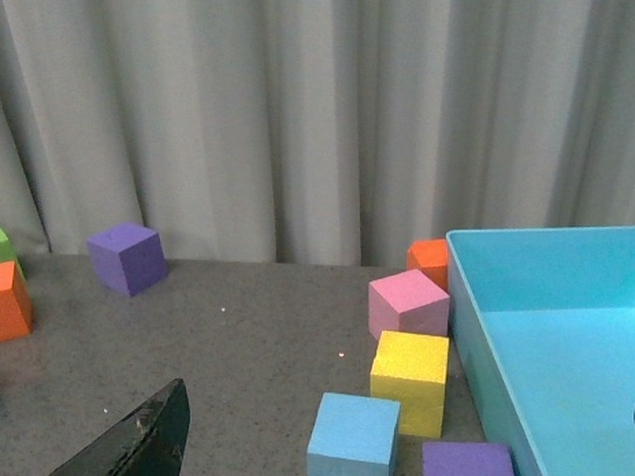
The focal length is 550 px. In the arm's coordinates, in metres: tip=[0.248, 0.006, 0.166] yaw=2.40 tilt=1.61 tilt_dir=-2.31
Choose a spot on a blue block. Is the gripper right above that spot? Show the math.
Blue block: at (353, 439)
Going straight down, the gripper lands: below the image
Offset right in the image ≈ -0.017 m
Offset up in the image ≈ 0.205 m
Image right, in the arm's axes = (cos(yaw), sin(yaw)) = (cos(2.40), sin(2.40)) = (-0.737, 0.675)
Image up, in the arm's axes = (-sin(yaw), cos(yaw)) = (-0.675, -0.737)
Move = offset right × image right + offset up × image up = -0.017 × (-0.737, 0.675) + 0.205 × (-0.675, -0.737) = (-0.126, -0.163) m
New position = tip + move = (0.248, 0.006) + (-0.126, -0.163) = (0.122, -0.157) m
Length of the move = √((-0.126)² + (-0.163)²) = 0.206 m
Lined up (within 0.02 m)? 0.206 ≥ 0.02, so no
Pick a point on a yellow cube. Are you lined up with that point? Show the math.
Yellow cube: at (408, 371)
Going straight down, the gripper lands: below the image
Offset right in the image ≈ 0.026 m
Offset up in the image ≈ 0.273 m
Image right, in the arm's axes = (cos(yaw), sin(yaw)) = (cos(2.40), sin(2.40)) = (-0.737, 0.675)
Image up, in the arm's axes = (-sin(yaw), cos(yaw)) = (-0.675, -0.737)
Move = offset right × image right + offset up × image up = 0.026 × (-0.737, 0.675) + 0.273 × (-0.675, -0.737) = (-0.203, -0.184) m
New position = tip + move = (0.248, 0.006) + (-0.203, -0.184) = (0.045, -0.178) m
Length of the move = √((-0.203)² + (-0.184)²) = 0.274 m
Lined up (within 0.02 m)? 0.274 ≥ 0.02, so no
